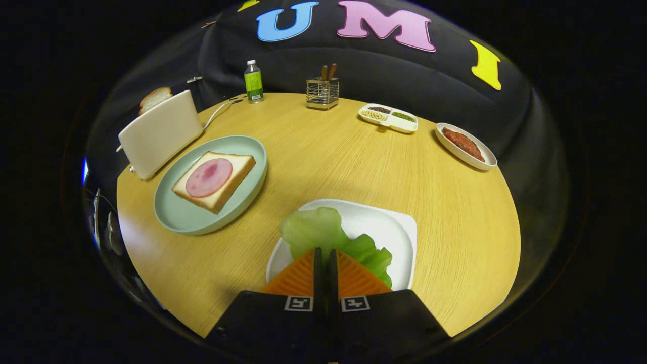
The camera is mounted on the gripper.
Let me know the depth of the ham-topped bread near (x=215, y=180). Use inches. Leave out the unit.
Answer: 7.4
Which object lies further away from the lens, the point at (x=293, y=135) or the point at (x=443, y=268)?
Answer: point at (x=293, y=135)
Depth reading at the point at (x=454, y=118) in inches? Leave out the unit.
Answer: 17.2
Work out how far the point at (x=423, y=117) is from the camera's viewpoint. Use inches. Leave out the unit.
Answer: 19.6
